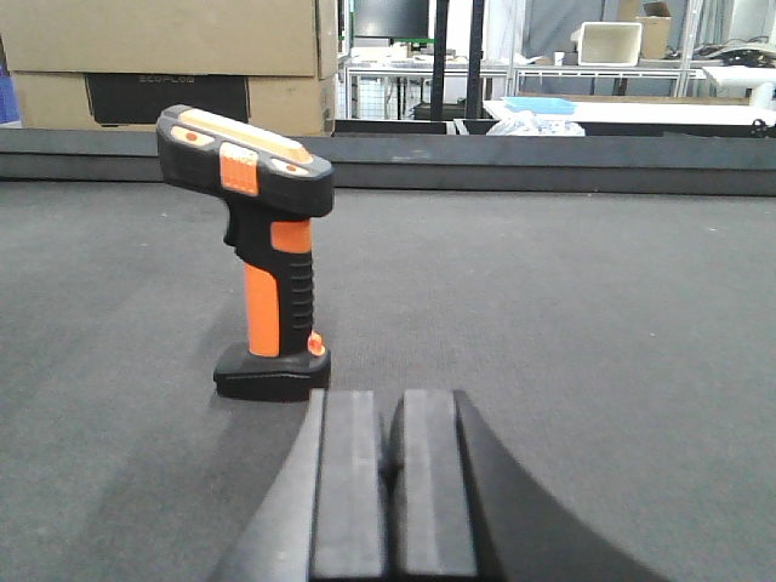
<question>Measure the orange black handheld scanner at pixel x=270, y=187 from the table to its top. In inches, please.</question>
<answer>Approx. 7.2 in</answer>
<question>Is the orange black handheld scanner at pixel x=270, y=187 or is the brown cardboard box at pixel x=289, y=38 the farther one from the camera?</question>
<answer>The brown cardboard box</answer>
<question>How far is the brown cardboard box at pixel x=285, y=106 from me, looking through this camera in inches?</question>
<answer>Approx. 37.0 in</answer>
